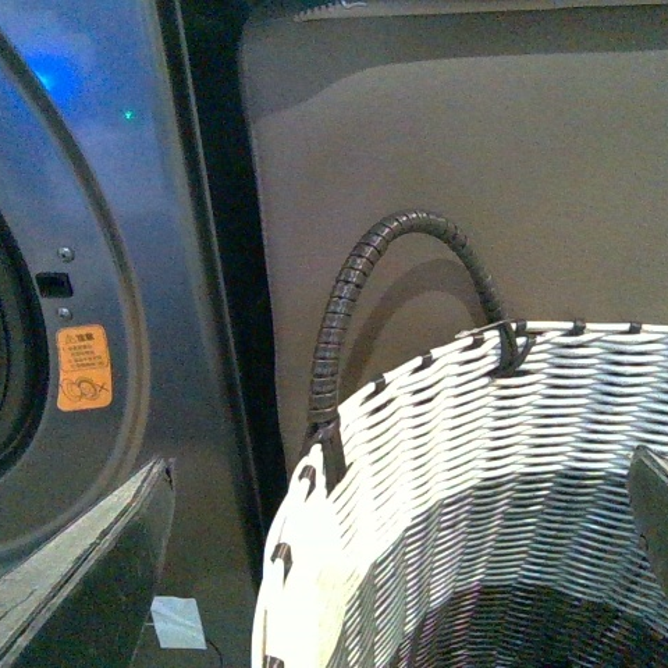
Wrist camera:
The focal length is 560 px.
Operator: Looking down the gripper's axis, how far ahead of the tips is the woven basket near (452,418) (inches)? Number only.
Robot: 7.3
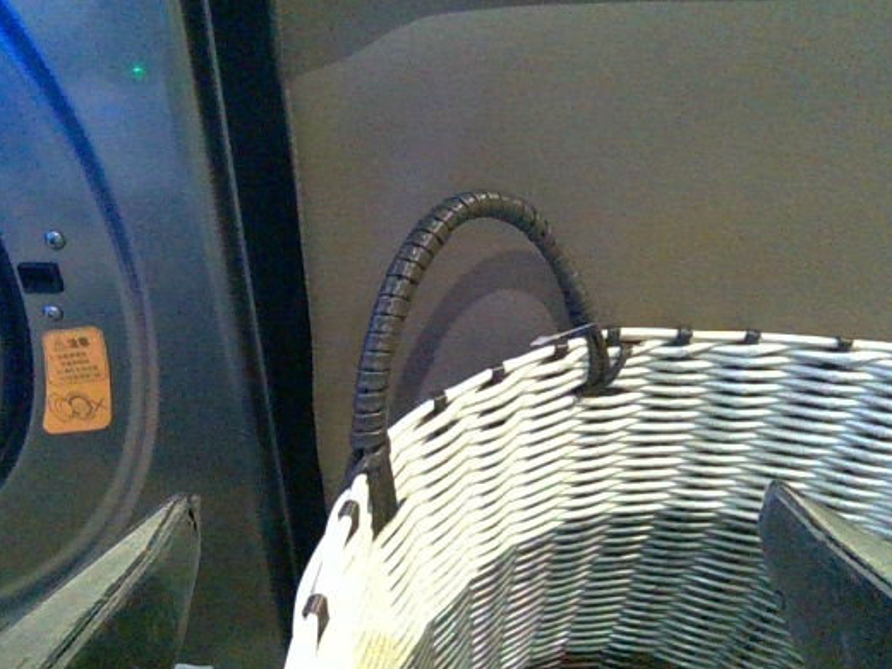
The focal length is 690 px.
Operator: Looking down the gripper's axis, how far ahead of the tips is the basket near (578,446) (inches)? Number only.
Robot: 7.8
